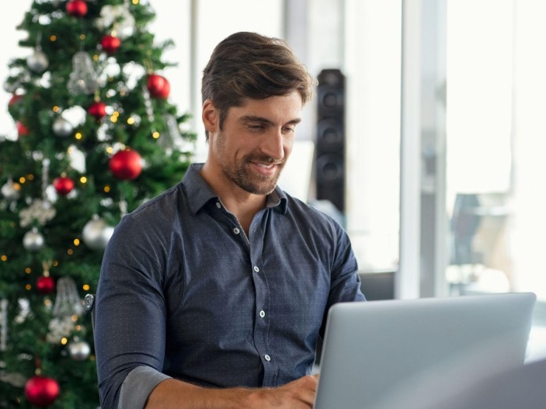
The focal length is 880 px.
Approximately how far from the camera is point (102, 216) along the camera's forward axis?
2753 mm

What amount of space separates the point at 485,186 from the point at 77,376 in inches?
70.9

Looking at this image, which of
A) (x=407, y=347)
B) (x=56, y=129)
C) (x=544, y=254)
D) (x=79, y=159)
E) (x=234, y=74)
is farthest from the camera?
(x=79, y=159)

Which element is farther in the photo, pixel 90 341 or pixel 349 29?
pixel 349 29

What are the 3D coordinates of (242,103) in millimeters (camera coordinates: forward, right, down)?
(1798, -62, -208)

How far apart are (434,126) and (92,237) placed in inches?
61.3

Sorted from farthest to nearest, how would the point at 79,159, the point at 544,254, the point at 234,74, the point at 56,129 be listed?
the point at 79,159 → the point at 544,254 → the point at 56,129 → the point at 234,74

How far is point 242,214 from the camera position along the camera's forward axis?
1.85 m

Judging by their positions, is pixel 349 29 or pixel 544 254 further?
pixel 349 29

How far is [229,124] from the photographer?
1.82m

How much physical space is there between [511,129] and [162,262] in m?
2.17

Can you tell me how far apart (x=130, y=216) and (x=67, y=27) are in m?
1.30

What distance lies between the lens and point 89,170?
9.22 ft

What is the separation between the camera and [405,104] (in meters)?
3.54

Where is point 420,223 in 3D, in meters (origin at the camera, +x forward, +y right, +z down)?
(3.60, 0.60, 0.08)

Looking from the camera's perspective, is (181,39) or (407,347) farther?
(181,39)

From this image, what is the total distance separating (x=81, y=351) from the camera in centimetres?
269

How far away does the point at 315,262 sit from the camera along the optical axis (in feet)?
6.06

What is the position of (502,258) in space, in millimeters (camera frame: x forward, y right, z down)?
(3510, 910, 212)

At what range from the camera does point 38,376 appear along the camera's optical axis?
2.69 metres

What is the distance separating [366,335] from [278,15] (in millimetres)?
7346

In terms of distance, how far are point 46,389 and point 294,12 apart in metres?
6.03

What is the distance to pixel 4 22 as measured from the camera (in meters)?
6.98
